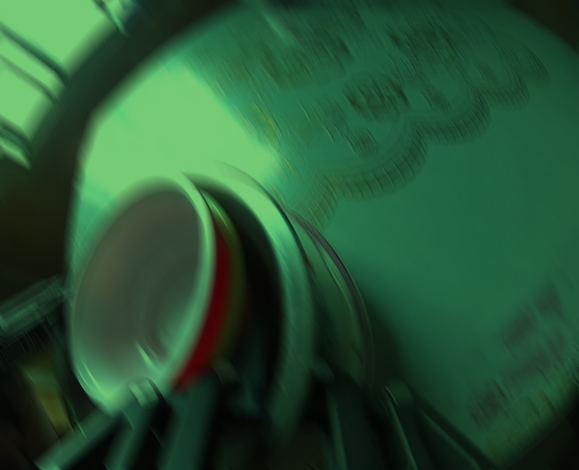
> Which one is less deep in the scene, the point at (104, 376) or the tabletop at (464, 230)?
The point at (104, 376)
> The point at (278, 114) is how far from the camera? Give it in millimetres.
241 mm
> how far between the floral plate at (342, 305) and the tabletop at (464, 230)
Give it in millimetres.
103 mm
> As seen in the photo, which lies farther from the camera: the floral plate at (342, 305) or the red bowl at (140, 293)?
The red bowl
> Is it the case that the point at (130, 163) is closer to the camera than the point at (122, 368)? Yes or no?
No
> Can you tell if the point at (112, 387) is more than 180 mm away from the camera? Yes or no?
No
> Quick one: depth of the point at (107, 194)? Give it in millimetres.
337 mm
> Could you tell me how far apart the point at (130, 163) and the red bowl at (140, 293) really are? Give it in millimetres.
289 mm
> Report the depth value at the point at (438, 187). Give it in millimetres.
158 mm
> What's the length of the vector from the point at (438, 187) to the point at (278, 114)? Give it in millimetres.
166 mm
